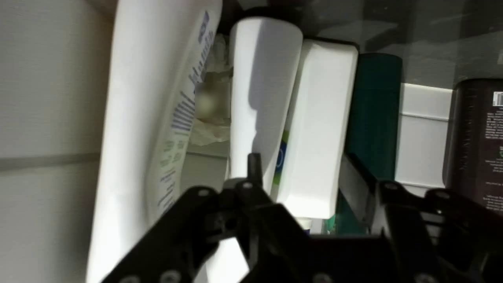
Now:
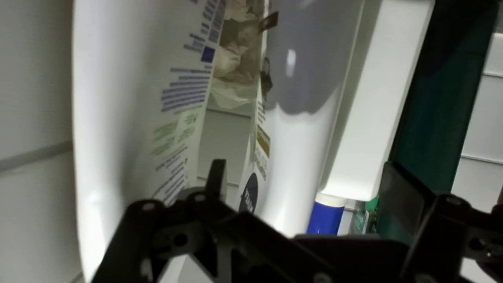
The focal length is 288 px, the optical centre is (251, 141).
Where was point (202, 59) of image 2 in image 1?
[194, 92]
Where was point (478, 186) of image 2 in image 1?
hidden
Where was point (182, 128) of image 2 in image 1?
[175, 150]
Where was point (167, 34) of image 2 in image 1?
[181, 63]
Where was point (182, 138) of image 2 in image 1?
[174, 160]
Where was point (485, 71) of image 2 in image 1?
[403, 112]
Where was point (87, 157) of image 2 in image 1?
[116, 154]
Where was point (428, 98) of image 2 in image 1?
[368, 129]
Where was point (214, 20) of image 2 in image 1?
[205, 63]
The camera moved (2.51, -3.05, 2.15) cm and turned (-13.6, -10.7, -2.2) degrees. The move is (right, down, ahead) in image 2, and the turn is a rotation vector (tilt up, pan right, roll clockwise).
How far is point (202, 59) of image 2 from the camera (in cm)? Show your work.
In image 1: (194, 92)
Lens distortion: small
Without the rotation = (194, 92) rotated by (13.6, 10.7, 2.2) degrees = (250, 18)
Shift in x = 250 − 202 = 48 px
Pixels from centre = 250 − 251 = -1 px
Depth = (focal length × move right − pixels from centre × move ahead) ÷ shift = (288 × 2.51 − (-1) × 2.15) ÷ 48 = (722.88 − (-2.15)) ÷ 48 = 725.03 ÷ 48 = 15.1 cm
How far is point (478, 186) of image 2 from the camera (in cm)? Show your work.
In image 1: hidden, so can't triangulate
Depth ≈ 26.2 cm
